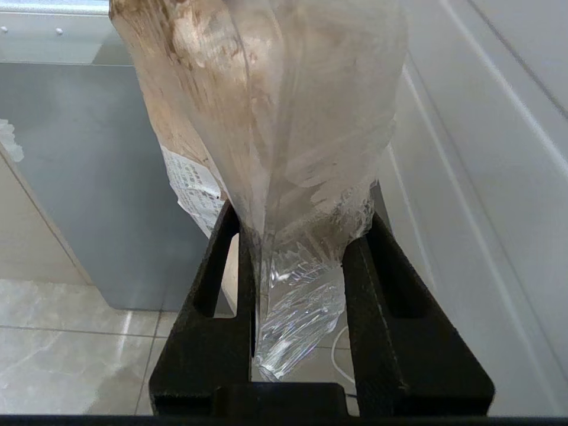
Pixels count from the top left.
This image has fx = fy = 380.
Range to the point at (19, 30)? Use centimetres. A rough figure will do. ~56 cm.
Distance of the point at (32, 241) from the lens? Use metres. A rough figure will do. ~0.96 m.
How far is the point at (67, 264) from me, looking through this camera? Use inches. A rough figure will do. ~41 in.
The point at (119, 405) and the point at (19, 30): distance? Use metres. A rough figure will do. ~0.83 m.
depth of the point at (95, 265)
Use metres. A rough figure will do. ~0.90 m.
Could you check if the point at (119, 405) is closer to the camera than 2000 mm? Yes.
